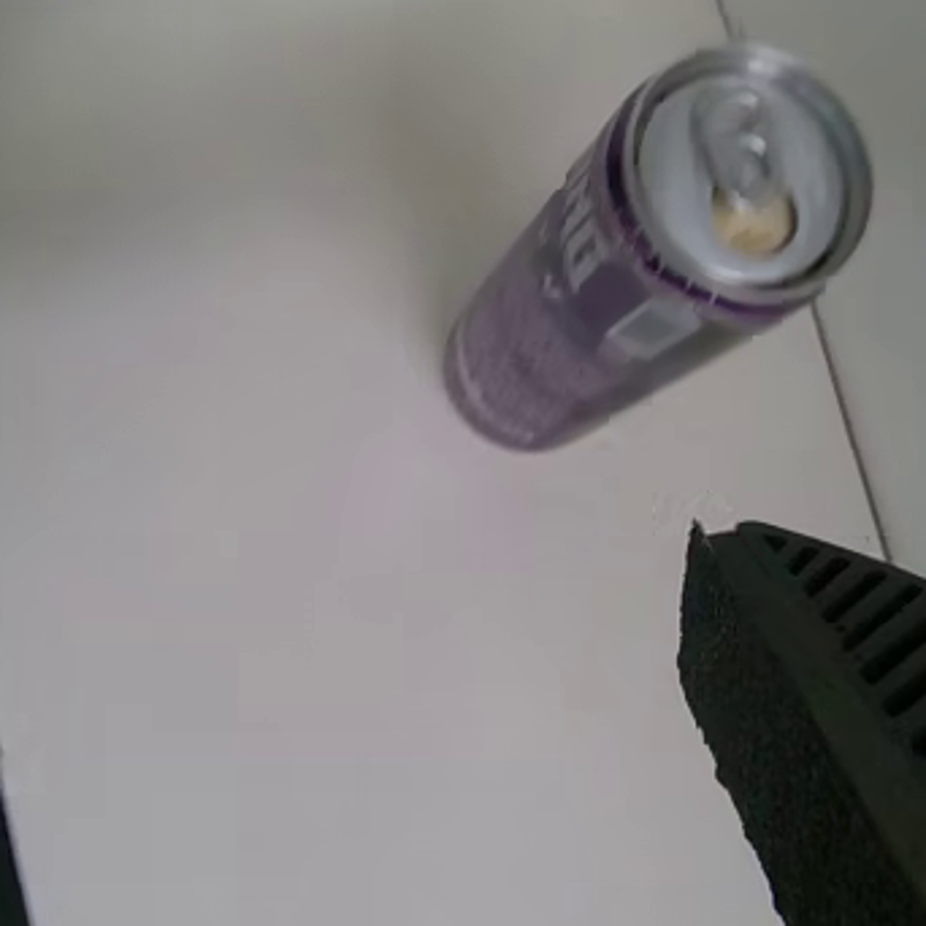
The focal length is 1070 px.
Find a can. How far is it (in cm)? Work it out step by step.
Location: (569, 331)
Opposite edges: (564, 182), (745, 337)
Size in pixels = sqrt((745 - 564)^2 + (337 - 182)^2) = 238 px
True size: about 5.1 cm
Distance = focal length * true size / size in pixels = 1070 * 5.1 / 238 = 22.9 cm
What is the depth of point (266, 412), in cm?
34.0
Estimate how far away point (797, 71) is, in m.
0.212
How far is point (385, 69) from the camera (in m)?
0.366
